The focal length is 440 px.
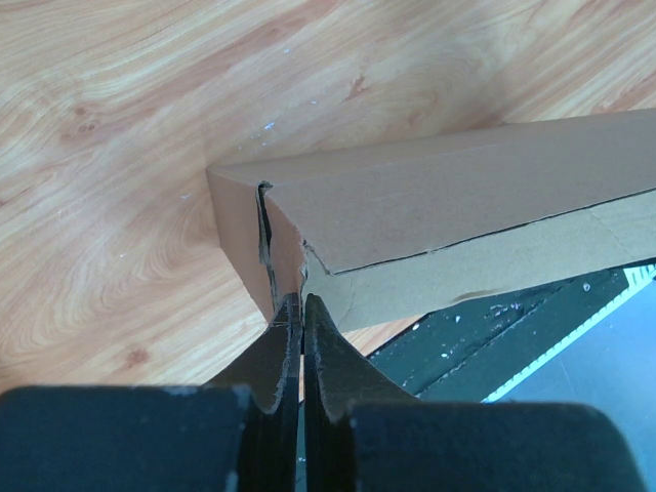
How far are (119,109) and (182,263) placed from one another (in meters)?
0.114

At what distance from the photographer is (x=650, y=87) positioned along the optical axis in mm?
443

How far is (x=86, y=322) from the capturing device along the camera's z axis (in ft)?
1.005

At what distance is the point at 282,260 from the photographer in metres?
0.169

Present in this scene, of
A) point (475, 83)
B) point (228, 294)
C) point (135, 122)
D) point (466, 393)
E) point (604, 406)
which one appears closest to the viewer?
point (135, 122)

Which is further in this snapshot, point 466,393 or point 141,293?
point 466,393

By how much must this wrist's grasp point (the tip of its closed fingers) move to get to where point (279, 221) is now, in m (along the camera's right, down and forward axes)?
(-0.010, -0.028, 0.019)

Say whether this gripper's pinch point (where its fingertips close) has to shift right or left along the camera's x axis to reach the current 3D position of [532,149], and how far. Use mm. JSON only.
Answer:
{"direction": "right", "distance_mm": 102}

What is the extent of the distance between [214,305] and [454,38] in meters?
0.285

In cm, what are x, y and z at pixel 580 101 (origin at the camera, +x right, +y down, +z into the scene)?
(23.2, -13.3, 41.8)

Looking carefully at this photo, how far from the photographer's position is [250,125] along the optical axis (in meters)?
0.319

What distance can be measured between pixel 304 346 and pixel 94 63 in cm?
26.7

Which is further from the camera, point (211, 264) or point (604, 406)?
point (604, 406)

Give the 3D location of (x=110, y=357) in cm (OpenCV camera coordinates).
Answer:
(-16.1, 8.2, 31.7)

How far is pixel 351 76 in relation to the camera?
0.337m

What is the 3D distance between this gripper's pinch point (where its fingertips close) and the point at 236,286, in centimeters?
20.2

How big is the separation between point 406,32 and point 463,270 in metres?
0.249

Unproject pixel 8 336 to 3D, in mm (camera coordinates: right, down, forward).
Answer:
(-219, 62, 290)

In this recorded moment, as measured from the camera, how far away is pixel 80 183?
287 mm

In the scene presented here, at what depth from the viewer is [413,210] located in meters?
0.166

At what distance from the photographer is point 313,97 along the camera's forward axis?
330 millimetres

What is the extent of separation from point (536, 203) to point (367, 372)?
0.120m

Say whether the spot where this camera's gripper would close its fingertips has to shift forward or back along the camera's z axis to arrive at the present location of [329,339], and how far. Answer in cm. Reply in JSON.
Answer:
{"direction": "back", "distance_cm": 4.7}

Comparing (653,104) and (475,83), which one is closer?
(475,83)

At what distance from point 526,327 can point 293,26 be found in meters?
0.350

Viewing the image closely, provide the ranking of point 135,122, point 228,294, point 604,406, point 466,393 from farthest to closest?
point 604,406
point 466,393
point 228,294
point 135,122

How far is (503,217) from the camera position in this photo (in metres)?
0.165
